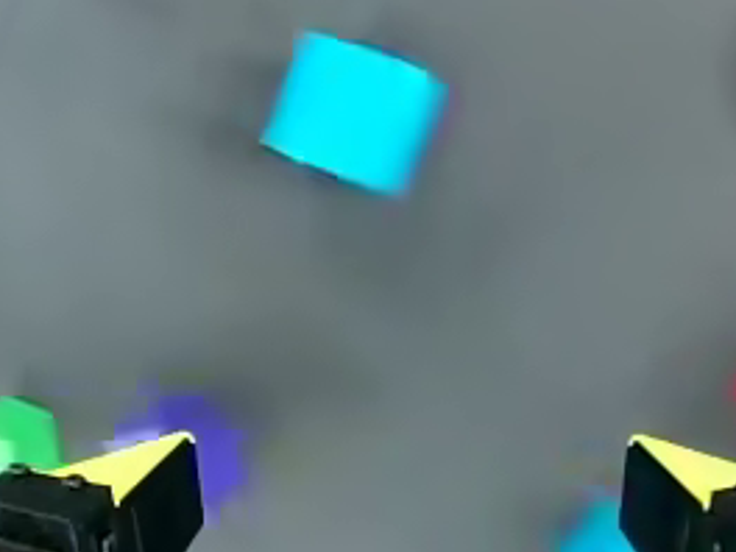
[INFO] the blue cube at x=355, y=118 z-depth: 5.3 inches
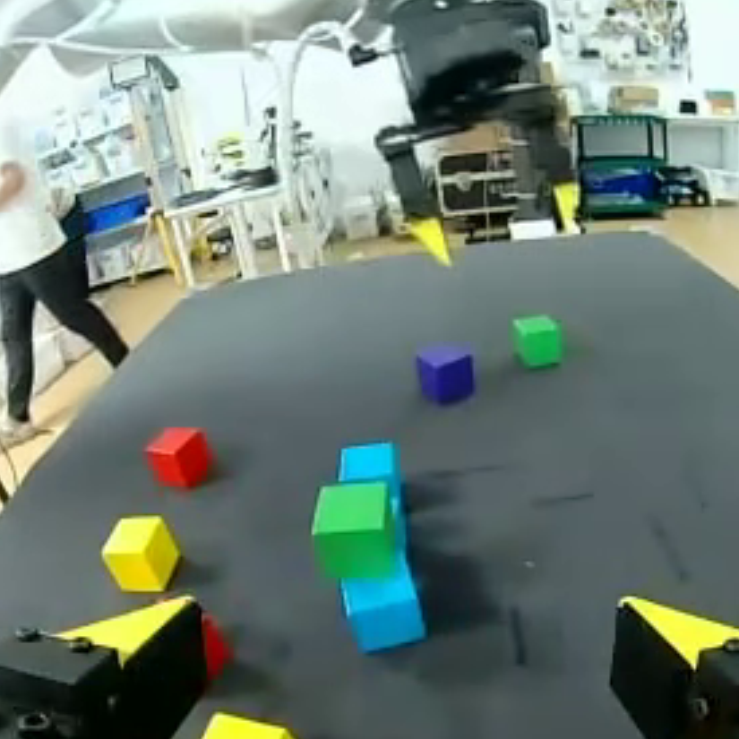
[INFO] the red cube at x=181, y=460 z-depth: 13.8 inches
